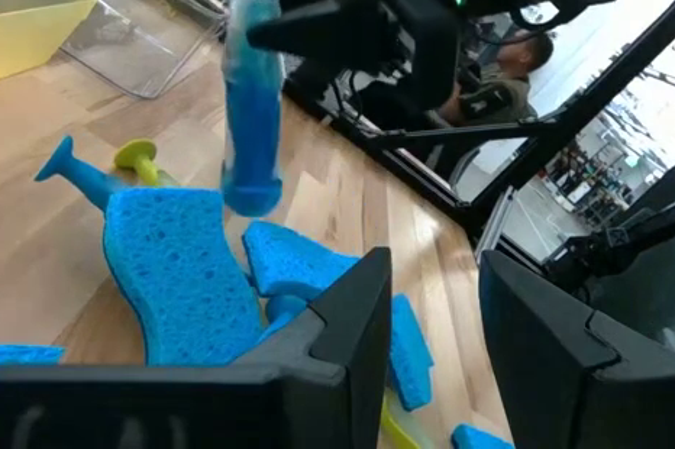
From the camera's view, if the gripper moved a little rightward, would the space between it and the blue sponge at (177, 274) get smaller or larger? larger
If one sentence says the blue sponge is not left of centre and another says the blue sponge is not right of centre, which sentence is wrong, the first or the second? the first
